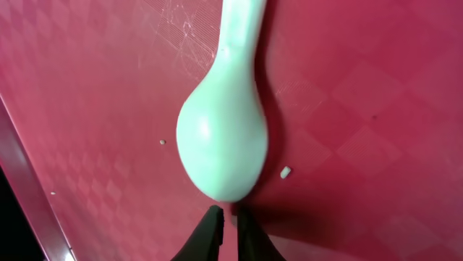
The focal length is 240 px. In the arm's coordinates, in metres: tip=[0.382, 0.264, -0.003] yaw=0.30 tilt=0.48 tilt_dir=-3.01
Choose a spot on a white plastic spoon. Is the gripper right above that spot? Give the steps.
White plastic spoon: pixel (225, 138)
Going straight down, the gripper lands at: (232, 211)
Error right in the image ≈ 0.005 m, after correcting for the viewing angle (in raw pixels, the point is left of the landing spot)
Error up in the image ≈ 0.038 m
Image right, in the arm's axes = (cos(yaw), sin(yaw)) = (cos(0.30), sin(0.30)) = (0.955, 0.296)
Image up, in the arm's axes = (-sin(yaw), cos(yaw)) = (-0.296, 0.955)
Move = error right * image right + error up * image up = 0.005 * (0.955, 0.296) + 0.038 * (-0.296, 0.955) = (-0.006, 0.038) m
New position = tip + move = (0.382, 0.264) + (-0.006, 0.038) = (0.376, 0.302) m
Distance to move = sqrt((-0.006)^2 + 0.038^2) = 0.038 m
Lined up (within 0.02 m)? 0.038 >= 0.02, so no
